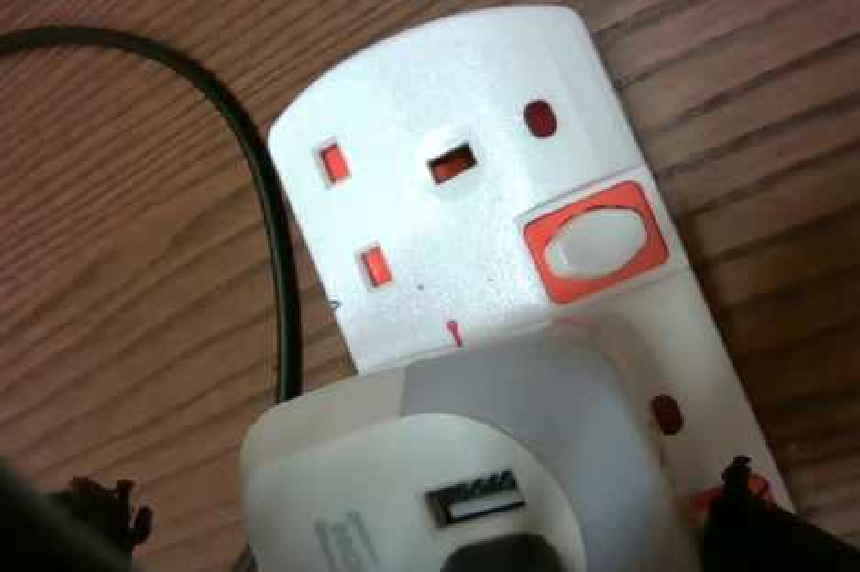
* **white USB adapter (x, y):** (463,484)
